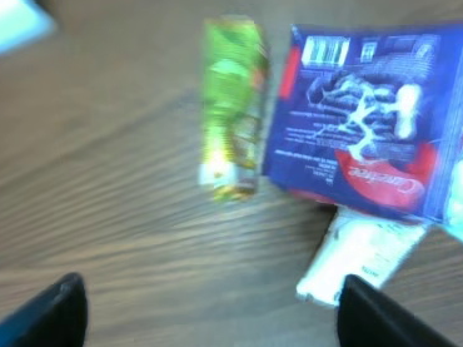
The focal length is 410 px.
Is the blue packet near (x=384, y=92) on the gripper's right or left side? right
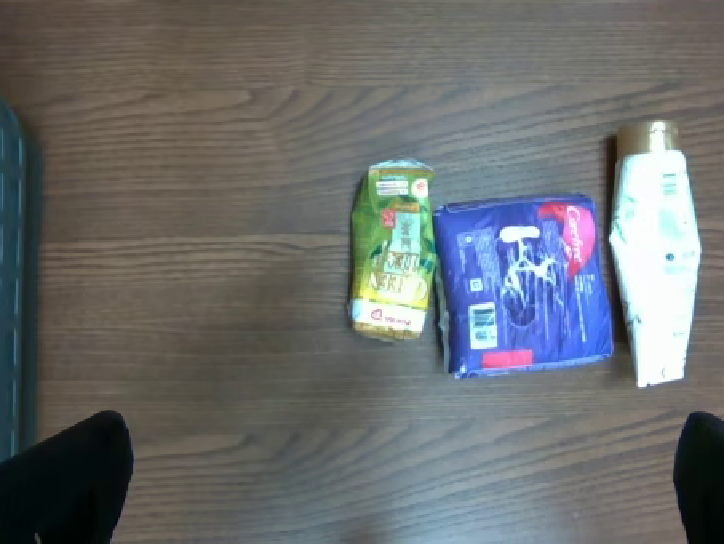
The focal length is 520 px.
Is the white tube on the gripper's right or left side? right
